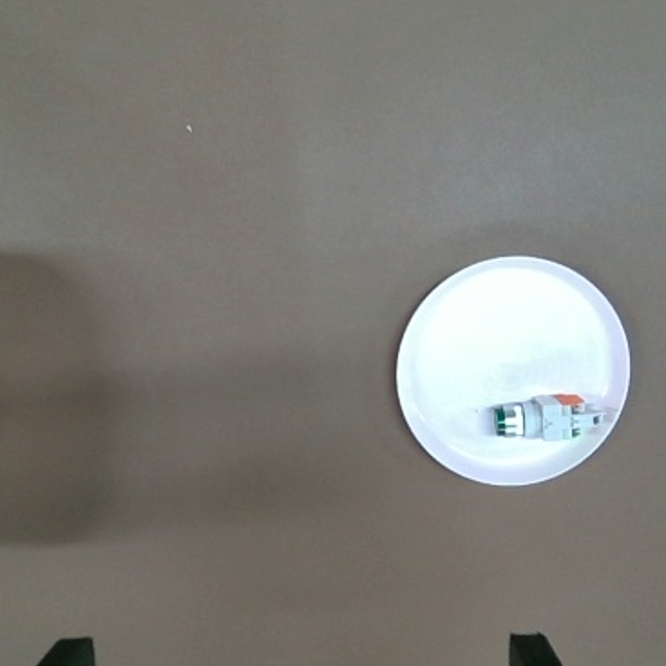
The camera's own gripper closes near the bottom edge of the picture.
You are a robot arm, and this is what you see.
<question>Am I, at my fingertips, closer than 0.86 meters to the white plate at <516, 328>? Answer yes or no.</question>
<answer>Yes.</answer>
